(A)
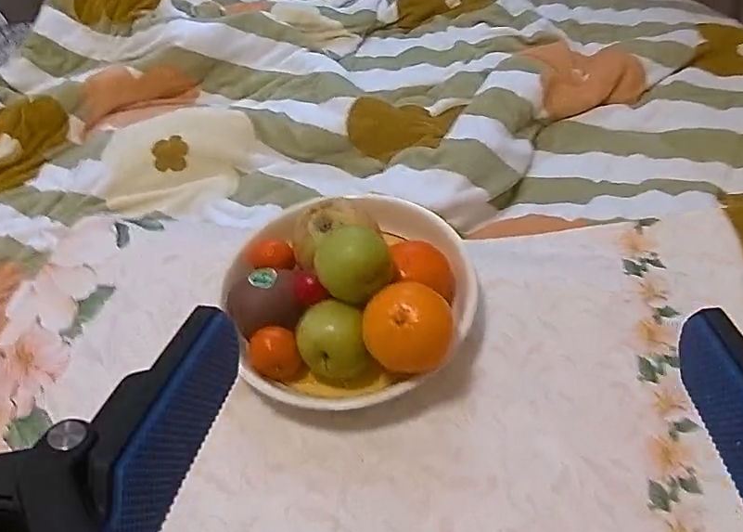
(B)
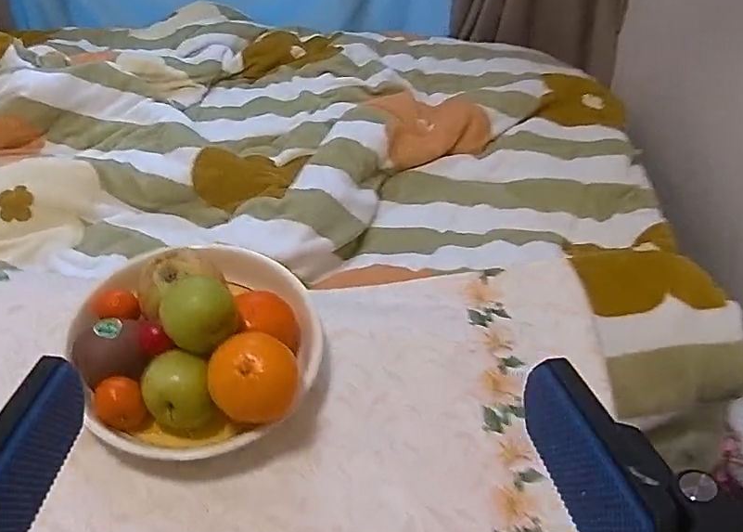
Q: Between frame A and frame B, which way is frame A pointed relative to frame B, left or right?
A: left
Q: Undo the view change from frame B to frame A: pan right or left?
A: right
